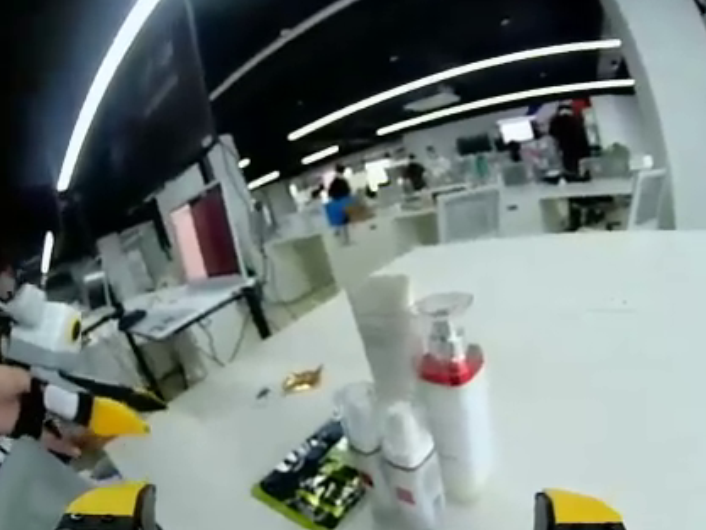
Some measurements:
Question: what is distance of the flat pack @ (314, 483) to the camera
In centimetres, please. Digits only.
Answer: 29.7

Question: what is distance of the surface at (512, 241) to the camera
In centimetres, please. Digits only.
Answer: 105.2

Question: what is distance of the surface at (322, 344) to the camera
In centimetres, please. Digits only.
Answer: 66.0

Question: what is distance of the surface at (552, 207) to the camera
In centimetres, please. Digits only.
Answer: 238.4

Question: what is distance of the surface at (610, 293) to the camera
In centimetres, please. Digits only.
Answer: 51.6

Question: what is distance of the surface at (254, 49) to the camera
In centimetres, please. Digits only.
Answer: 317.0

